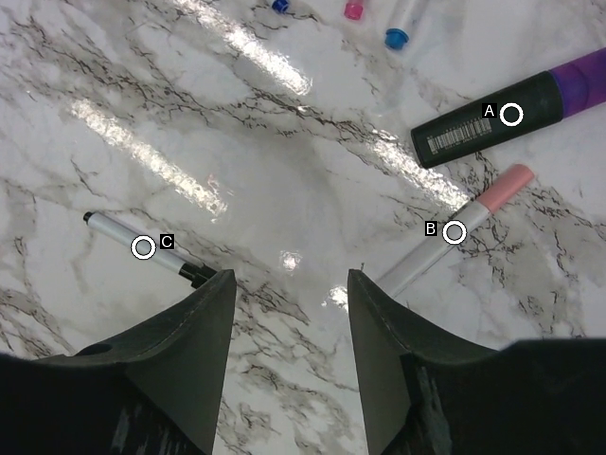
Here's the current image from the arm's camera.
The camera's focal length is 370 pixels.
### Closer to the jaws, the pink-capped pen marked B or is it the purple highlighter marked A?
the pink-capped pen

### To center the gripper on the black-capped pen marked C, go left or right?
left

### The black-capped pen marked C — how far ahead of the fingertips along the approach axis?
6.4 centimetres

